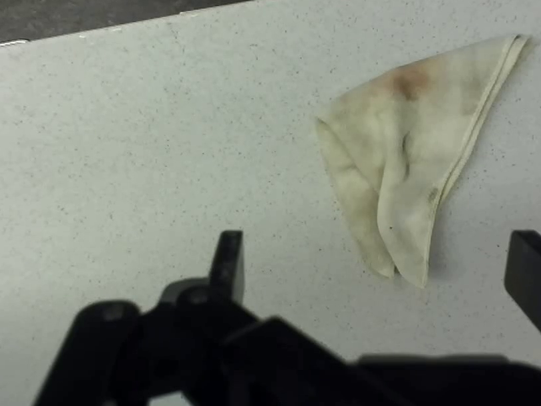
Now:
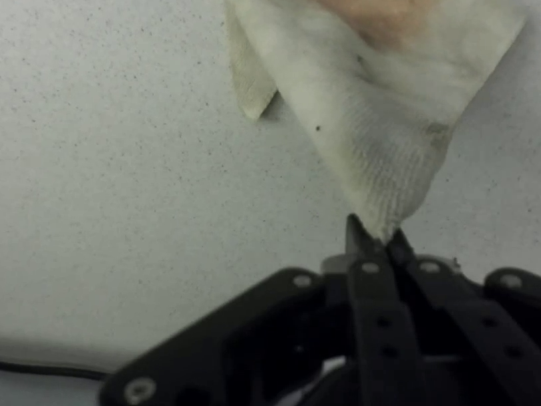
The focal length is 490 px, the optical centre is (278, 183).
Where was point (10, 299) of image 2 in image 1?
out of view
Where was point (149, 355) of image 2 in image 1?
on the gripper
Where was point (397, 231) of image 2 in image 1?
on the gripper
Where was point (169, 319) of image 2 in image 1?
out of view
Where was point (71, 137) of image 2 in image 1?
hidden
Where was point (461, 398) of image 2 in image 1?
on the gripper
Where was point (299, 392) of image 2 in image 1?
on the gripper
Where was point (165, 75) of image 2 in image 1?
[298, 261]
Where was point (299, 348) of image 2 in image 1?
on the gripper
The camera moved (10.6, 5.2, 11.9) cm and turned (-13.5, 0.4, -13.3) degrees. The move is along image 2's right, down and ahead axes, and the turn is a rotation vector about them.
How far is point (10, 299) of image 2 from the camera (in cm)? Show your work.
Match in image 1: out of view, so can't triangulate
Estimated depth ≈ 53.8 cm
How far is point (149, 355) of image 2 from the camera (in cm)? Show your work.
Match in image 1: it moves with the camera, so can't triangulate
Estimated depth ≈ 9.5 cm
